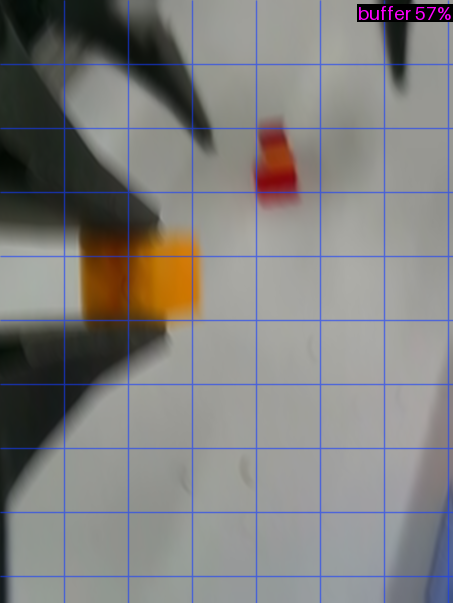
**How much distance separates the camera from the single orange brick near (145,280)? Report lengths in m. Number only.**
0.143

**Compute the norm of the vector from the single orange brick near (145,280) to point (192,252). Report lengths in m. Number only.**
0.018

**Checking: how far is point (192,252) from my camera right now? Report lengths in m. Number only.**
0.157

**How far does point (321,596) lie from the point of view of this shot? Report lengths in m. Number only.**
0.302

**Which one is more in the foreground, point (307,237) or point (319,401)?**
point (319,401)

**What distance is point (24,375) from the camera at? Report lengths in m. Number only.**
0.082

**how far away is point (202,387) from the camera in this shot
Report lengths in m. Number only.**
0.367

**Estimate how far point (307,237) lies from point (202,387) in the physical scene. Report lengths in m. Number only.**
0.107

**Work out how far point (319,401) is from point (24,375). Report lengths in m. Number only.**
0.284

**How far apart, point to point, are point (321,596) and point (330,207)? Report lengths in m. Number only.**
0.213

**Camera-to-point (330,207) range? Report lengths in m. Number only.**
0.430

